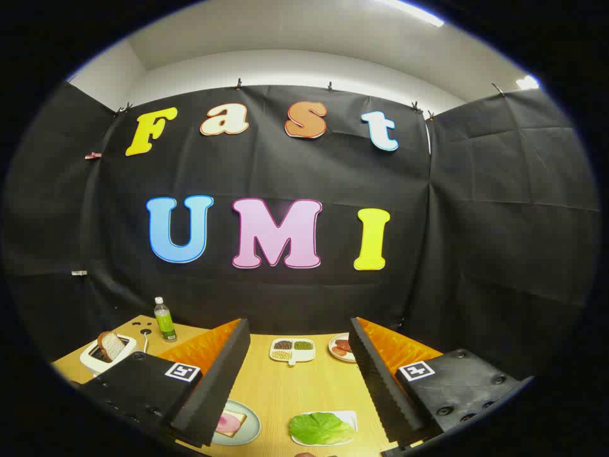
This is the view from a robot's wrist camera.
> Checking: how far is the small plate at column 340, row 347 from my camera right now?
The small plate at column 340, row 347 lies at roughly 60.0 cm from the camera.
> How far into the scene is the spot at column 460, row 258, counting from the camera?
Along the camera's viewing axis, the spot at column 460, row 258 is 71.3 cm out.
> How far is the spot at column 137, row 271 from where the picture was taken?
Measured from the camera, the spot at column 137, row 271 is 72.9 cm away.
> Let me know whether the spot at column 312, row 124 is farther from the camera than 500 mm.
yes
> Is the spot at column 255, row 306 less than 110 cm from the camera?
yes
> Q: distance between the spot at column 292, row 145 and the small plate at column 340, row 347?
The distance from the spot at column 292, row 145 to the small plate at column 340, row 347 is 92.6 cm.
